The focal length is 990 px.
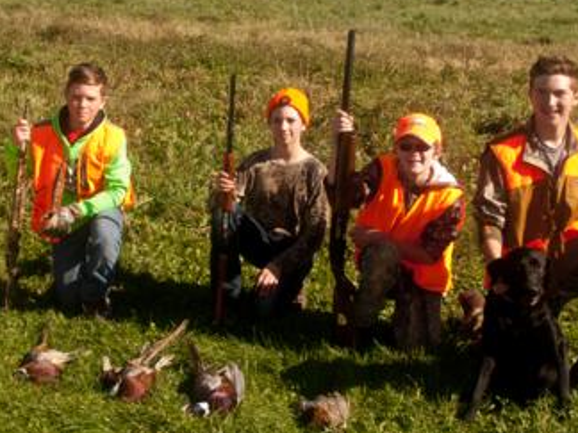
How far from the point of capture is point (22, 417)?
4737 mm

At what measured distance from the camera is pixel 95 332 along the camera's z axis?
5935 millimetres

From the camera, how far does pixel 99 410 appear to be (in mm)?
4849

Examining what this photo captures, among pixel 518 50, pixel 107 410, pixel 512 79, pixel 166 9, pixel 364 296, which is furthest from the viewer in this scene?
pixel 166 9

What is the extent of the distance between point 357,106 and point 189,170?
354cm

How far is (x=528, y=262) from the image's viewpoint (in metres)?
4.88

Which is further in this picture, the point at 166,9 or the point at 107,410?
the point at 166,9

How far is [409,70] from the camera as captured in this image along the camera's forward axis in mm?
15000

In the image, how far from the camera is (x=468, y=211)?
9.24 metres

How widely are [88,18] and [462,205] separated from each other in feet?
49.8

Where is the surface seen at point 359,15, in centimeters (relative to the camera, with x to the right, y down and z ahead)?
(189, -541, 2640)

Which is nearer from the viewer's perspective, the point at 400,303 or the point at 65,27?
the point at 400,303

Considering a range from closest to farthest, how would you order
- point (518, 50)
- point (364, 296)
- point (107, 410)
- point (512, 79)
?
point (107, 410) → point (364, 296) → point (512, 79) → point (518, 50)

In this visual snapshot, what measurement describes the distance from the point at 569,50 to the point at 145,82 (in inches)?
387

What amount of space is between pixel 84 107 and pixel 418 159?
210 centimetres

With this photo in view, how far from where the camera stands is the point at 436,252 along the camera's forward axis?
584 cm

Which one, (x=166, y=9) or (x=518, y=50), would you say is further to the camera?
(x=166, y=9)

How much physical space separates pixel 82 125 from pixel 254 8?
820 inches

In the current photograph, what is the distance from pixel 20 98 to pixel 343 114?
22.7 ft

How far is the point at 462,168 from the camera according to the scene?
419 inches

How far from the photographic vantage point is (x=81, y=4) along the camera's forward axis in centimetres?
2557

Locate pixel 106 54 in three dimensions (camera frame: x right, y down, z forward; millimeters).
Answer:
(-2824, -2506, 15036)

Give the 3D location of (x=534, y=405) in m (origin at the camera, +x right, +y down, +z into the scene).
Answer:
(1.25, 0.96, 5.18)
